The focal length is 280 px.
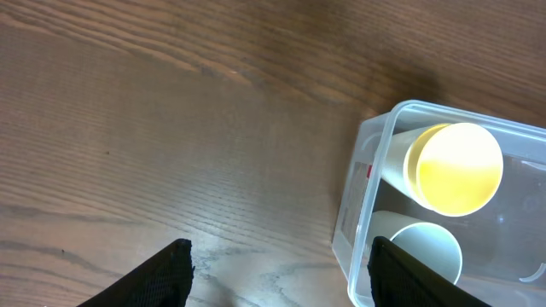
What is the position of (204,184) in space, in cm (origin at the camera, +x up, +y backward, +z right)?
(-3.5, -31.8, -8.2)

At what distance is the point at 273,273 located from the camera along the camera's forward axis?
1.082 feet

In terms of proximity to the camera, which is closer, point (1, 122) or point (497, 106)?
point (1, 122)

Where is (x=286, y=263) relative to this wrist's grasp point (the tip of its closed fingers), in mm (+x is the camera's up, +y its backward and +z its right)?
(-96, -235, 14)

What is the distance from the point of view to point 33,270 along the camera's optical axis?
309 mm

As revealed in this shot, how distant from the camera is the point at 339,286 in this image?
1.105ft

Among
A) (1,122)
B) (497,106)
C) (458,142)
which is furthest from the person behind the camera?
(497,106)

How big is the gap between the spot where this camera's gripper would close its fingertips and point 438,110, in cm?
20.7

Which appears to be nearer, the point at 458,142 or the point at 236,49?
the point at 458,142

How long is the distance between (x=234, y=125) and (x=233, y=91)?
0.04 meters

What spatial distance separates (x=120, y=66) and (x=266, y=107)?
0.548 ft

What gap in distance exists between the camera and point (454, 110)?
232 millimetres

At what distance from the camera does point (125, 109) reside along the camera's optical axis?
307 mm

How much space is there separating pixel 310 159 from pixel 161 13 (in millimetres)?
234

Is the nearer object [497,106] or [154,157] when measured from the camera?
[154,157]

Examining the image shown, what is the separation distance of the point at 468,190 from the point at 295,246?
0.19 meters

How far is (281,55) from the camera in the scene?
1.038ft

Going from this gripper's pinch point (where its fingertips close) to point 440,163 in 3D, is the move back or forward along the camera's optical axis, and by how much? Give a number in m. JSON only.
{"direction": "forward", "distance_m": 0.142}

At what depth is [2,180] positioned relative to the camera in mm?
302

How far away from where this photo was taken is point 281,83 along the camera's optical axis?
31.8 centimetres

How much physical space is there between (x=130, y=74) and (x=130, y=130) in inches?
2.42

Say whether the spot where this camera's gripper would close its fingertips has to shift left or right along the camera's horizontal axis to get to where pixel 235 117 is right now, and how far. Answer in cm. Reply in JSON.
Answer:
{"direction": "left", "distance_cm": 4.4}

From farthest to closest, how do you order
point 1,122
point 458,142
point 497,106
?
point 497,106 → point 1,122 → point 458,142

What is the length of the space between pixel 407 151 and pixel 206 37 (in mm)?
241

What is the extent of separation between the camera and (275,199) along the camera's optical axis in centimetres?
32.5

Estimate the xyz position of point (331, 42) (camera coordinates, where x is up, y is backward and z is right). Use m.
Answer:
(0.129, -0.320, 0.064)

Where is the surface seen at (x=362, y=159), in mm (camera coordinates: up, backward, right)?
(-5, -297, 93)
